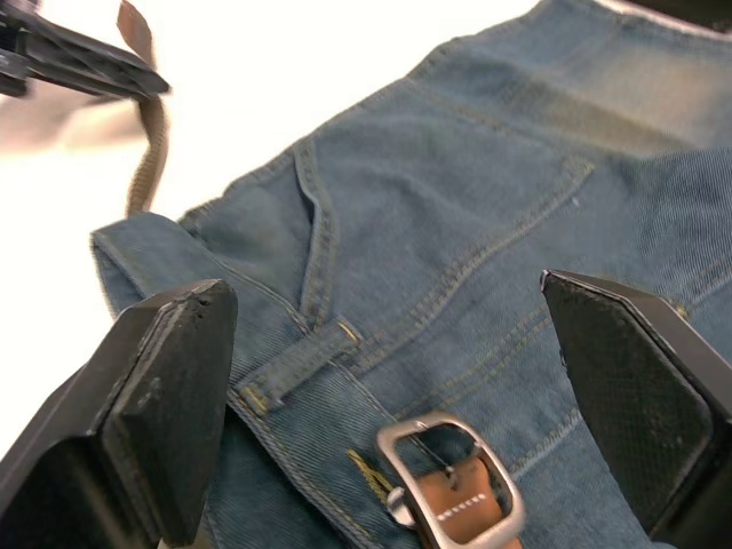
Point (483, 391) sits 7.2 inches from the camera.
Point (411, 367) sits 7.4 inches from the camera.
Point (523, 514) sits 5.1 inches from the camera.
